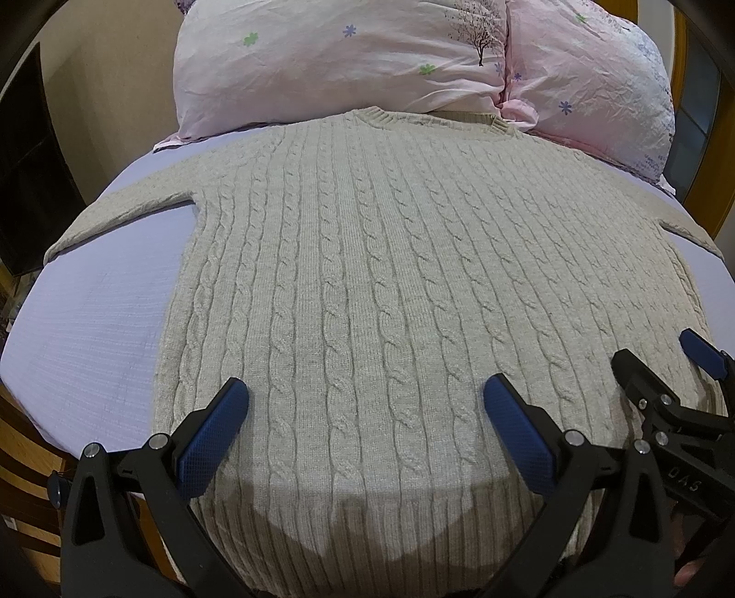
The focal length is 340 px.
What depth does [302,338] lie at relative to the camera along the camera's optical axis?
0.12 m

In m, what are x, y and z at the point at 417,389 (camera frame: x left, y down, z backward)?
(-0.015, 0.029, -0.111)

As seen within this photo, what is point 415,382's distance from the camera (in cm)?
11.3

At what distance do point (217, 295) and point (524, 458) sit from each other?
144 mm

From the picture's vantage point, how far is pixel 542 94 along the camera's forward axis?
34.6 centimetres

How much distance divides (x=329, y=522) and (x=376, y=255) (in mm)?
120

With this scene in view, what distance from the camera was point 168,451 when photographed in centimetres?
6.4

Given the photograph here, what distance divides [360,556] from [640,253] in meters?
0.25

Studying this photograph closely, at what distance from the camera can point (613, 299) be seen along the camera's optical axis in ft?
0.45

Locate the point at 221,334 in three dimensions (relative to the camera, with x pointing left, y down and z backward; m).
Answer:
(0.068, 0.011, -0.125)

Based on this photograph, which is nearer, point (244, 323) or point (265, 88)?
point (244, 323)

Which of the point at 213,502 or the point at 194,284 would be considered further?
the point at 194,284

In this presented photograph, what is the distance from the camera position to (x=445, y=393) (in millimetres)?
110

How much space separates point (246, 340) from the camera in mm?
123

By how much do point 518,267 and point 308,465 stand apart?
5.29 inches

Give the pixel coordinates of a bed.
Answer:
(92, 322)

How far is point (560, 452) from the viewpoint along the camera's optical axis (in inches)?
2.60

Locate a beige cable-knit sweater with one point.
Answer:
[368,276]

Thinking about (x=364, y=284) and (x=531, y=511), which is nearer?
(x=531, y=511)
